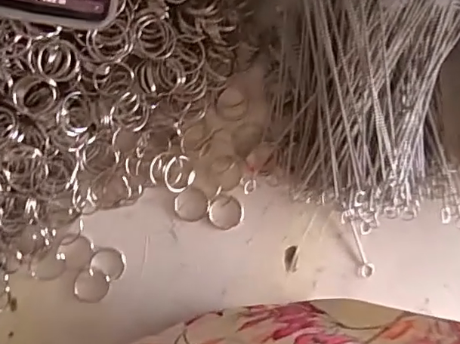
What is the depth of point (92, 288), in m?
0.34
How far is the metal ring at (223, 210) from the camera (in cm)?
35.1
